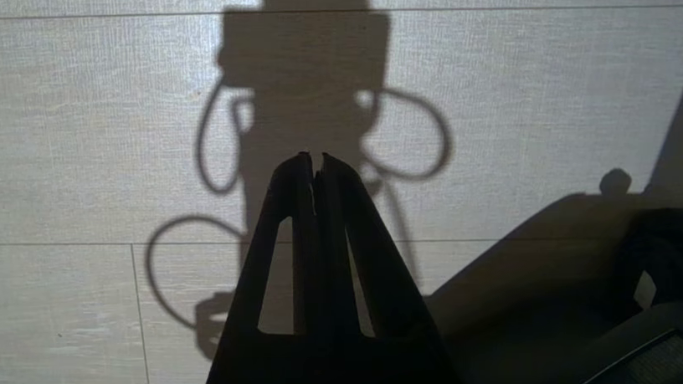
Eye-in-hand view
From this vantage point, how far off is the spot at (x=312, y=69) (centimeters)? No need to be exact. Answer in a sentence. The camera sees the spot at (x=312, y=69) at a depth of 43 cm.
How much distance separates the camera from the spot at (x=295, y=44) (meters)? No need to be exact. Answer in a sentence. Seen from the camera, the spot at (x=295, y=44) lies at a depth of 0.43 m.
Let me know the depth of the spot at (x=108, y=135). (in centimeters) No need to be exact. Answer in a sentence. In this image, the depth of the spot at (x=108, y=135) is roughly 43 cm.
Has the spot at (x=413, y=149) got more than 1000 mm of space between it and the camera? No
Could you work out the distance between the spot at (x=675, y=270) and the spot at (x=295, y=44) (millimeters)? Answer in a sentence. The direct distance between the spot at (x=675, y=270) and the spot at (x=295, y=44) works out to 325 mm.
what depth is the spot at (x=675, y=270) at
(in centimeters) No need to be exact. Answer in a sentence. From the lens, the spot at (x=675, y=270) is about 43 cm away.
